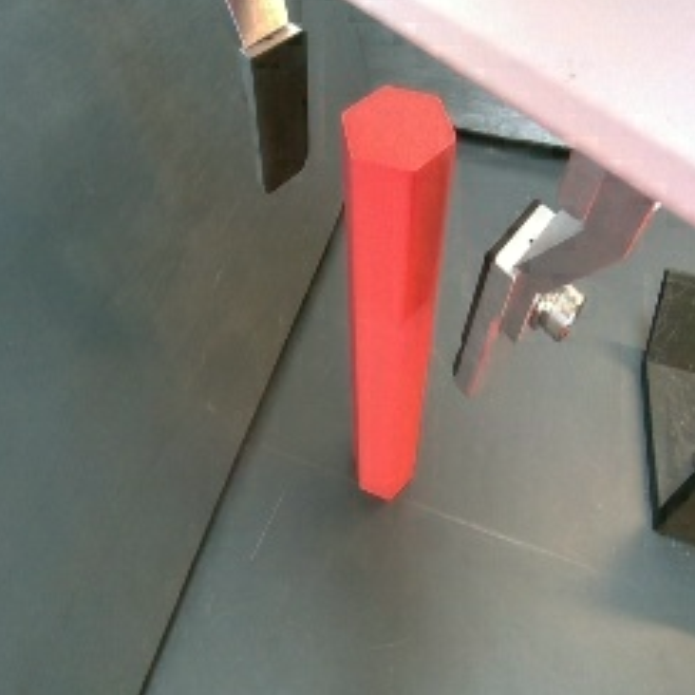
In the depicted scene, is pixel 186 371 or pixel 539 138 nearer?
pixel 186 371

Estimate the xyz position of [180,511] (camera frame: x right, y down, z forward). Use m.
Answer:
(-0.080, 0.059, 0.211)

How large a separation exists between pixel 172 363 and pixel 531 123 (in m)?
0.307

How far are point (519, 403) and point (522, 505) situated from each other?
47 millimetres

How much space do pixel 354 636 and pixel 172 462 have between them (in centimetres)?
10.5

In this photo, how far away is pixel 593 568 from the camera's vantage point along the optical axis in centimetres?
21.2

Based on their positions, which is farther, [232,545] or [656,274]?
[656,274]

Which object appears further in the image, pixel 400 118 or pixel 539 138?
pixel 539 138

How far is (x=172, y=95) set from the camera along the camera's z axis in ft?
0.809

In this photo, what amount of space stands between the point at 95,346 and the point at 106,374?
11 millimetres

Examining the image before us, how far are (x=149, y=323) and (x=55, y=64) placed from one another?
3.98 inches

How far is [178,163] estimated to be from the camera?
0.794ft

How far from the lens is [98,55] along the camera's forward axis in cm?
22.1

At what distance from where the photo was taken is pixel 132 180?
222mm

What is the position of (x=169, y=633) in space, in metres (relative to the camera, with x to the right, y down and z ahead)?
(-0.083, 0.100, 0.204)

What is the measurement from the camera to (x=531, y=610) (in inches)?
8.05

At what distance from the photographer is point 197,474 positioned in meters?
0.220

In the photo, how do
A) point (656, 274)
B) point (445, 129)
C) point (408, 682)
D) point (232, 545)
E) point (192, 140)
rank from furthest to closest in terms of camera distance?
point (656, 274)
point (192, 140)
point (232, 545)
point (408, 682)
point (445, 129)

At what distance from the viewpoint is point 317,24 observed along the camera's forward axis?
350 millimetres

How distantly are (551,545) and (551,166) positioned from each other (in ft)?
0.786

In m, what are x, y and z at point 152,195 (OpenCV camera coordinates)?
(-0.101, -0.059, 0.229)

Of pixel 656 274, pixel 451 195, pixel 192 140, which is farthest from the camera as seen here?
pixel 451 195

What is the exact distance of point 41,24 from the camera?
0.205 meters
